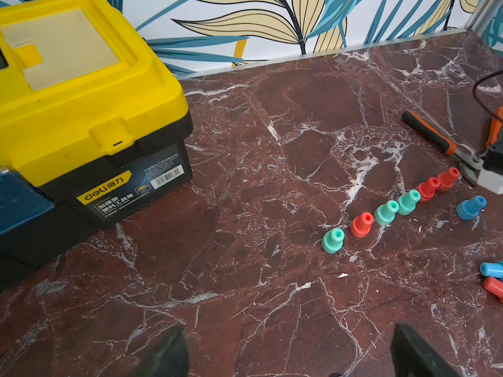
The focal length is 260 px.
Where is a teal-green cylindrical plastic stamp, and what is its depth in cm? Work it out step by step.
Position in the image: (386, 211)
Endpoints: (377, 222), (396, 202)
Size in pixels = √((396 - 377)² + (222 - 202)²) = 28 px
True size ≈ 3.9 cm
Depth = focal length · true size / size in pixels = 260 · 3.9 / 28 = 36.2 cm
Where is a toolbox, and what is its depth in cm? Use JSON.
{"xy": [55, 123], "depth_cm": 20.8}
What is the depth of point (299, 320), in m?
0.31
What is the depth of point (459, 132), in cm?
51.3
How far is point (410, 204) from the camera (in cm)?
38.4
